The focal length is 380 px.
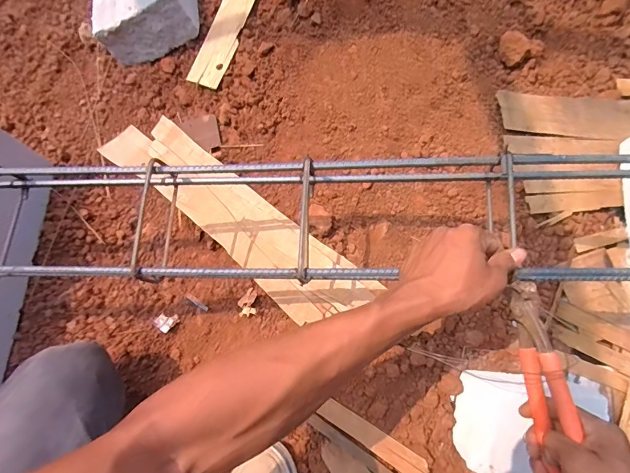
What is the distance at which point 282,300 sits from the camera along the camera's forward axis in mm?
555

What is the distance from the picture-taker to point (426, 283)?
352mm

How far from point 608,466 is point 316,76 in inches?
26.79

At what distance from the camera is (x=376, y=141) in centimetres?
62.3

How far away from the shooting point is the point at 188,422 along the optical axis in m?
0.268

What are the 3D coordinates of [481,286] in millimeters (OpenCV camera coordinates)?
(151, 45, 348)

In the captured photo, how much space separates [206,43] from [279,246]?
1.682 ft

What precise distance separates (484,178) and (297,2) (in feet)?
1.753

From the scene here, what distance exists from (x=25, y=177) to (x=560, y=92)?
0.893 m

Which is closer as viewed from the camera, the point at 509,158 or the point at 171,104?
the point at 509,158

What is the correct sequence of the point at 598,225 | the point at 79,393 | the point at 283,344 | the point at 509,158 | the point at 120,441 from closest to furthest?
the point at 120,441 < the point at 283,344 < the point at 509,158 < the point at 79,393 < the point at 598,225

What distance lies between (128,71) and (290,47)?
379 millimetres

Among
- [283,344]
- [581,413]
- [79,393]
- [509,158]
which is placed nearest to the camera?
[283,344]

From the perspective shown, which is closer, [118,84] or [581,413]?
[581,413]

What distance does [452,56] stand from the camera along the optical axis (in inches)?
27.45

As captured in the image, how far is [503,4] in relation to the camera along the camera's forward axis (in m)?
0.730

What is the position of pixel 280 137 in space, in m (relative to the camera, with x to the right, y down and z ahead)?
(-0.065, -0.184, 0.708)

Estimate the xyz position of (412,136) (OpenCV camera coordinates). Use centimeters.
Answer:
(15.8, -16.4, 62.0)

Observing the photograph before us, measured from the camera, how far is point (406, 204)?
59.7 centimetres

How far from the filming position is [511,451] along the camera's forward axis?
19.05 inches

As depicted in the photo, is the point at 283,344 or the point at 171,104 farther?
the point at 171,104

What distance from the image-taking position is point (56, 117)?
835mm

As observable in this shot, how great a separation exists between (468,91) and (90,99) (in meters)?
0.782
